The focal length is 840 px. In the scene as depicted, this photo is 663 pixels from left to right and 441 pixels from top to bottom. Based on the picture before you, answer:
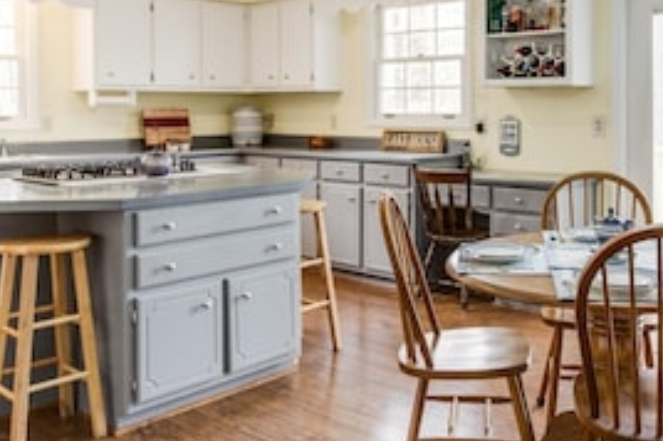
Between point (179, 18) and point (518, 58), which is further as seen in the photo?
point (179, 18)

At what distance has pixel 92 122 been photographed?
20.5ft

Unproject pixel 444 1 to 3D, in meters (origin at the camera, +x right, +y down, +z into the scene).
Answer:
(0.76, -1.47, 5.46)

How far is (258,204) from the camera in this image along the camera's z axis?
362cm

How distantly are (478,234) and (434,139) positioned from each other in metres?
1.10

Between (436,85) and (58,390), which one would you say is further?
(436,85)

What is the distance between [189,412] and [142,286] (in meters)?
0.58

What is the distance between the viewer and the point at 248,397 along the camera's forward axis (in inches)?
143

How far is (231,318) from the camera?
3.57m

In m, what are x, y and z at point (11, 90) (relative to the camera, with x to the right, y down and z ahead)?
(-2.17, -0.91, 5.93)

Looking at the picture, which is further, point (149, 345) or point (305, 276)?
point (305, 276)

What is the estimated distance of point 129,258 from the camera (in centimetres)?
319

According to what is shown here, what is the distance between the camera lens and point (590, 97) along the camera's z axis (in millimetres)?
4873

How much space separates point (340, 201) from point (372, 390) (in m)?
2.31

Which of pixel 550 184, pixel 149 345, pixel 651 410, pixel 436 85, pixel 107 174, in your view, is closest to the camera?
pixel 651 410

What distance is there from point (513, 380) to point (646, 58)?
284 centimetres

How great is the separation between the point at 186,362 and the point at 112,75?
10.3ft

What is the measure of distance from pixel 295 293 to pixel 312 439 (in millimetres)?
819

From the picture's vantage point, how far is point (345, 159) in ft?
18.7

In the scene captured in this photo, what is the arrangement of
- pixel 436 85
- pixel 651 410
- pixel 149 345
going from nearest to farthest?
1. pixel 651 410
2. pixel 149 345
3. pixel 436 85

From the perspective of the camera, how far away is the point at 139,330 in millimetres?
3256

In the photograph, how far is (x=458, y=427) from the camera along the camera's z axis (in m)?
3.25

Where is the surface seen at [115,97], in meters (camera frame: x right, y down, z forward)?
(-1.55, -0.90, 6.19)
